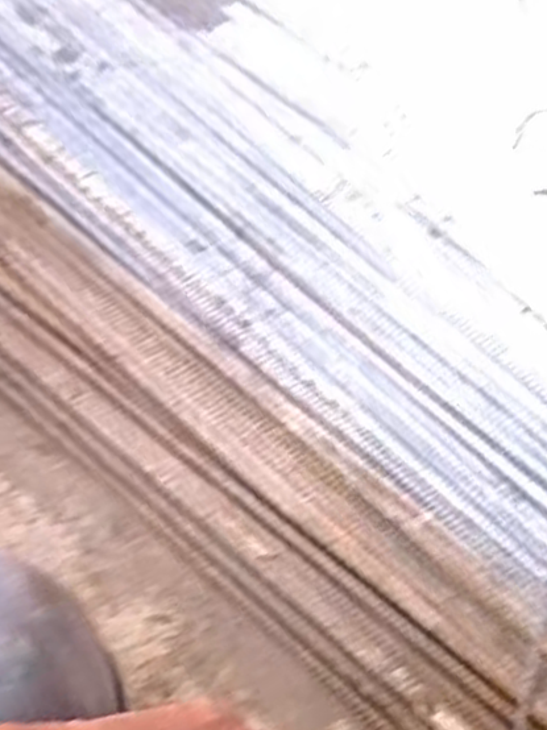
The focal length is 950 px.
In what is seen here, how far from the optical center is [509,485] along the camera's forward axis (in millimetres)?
807

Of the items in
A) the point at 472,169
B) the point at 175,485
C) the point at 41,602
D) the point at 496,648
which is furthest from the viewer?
the point at 472,169

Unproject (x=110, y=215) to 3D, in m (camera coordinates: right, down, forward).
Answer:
(-0.160, -0.148, 1.023)

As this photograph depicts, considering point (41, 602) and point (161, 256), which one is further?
point (161, 256)

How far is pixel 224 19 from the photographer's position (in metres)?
1.12

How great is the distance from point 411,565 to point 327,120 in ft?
1.55

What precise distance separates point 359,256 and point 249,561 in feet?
1.05

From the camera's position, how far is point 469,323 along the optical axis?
88.1cm

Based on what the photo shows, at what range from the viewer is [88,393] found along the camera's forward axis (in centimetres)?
91.5

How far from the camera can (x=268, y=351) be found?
936 millimetres

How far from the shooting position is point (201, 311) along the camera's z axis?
0.96 meters

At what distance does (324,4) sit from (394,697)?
78.0 cm

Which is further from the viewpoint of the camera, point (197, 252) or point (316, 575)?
point (197, 252)

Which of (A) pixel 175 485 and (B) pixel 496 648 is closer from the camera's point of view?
(B) pixel 496 648

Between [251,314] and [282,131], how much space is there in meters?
0.20

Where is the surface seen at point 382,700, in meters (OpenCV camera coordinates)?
(0.088, 0.274, 0.751)

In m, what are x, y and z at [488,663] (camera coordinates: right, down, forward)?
(0.173, 0.243, 0.739)

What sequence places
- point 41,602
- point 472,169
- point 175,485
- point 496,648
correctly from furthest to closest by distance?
point 472,169 > point 175,485 > point 496,648 > point 41,602

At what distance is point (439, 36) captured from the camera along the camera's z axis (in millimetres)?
1125

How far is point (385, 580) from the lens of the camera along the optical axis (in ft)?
2.61

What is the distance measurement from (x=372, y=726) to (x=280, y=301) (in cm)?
41.4

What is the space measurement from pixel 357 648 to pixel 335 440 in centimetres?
19.0

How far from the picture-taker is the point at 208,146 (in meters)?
1.02
